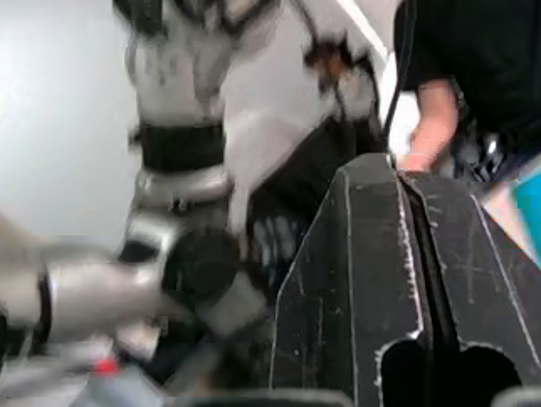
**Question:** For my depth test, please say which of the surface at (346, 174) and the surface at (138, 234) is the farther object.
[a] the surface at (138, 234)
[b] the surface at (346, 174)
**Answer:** [a]

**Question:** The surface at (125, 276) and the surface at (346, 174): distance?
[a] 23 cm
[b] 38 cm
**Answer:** [b]

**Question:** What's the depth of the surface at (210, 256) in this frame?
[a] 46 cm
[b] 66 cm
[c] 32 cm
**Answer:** [a]

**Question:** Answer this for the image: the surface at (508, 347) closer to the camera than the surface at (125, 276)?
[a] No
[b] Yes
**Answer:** [b]

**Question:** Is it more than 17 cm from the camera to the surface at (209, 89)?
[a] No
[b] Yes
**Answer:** [b]

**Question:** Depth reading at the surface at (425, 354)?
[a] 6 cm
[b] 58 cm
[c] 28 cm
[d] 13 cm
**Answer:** [a]

